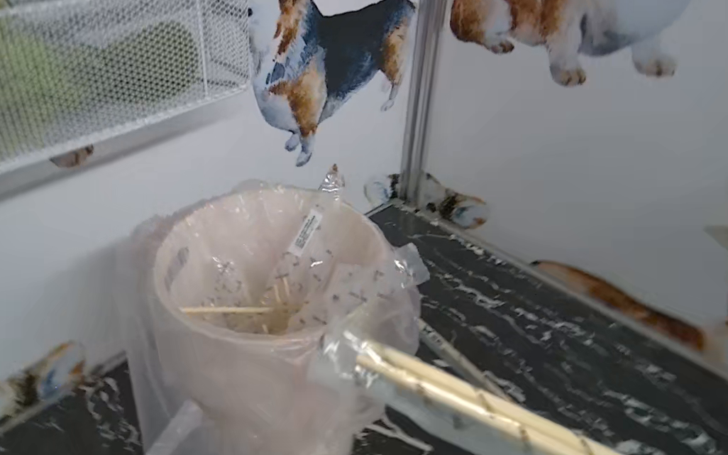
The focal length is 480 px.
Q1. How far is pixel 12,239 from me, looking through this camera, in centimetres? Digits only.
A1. 45.8

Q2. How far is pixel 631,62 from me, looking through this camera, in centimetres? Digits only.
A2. 66.9

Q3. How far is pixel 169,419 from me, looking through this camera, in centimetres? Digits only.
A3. 33.2

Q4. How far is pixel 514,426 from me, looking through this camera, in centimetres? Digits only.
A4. 17.5

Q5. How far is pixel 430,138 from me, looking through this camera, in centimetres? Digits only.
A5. 91.1

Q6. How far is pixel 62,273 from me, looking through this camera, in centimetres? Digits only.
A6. 51.6

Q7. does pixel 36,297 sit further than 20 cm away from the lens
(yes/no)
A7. yes

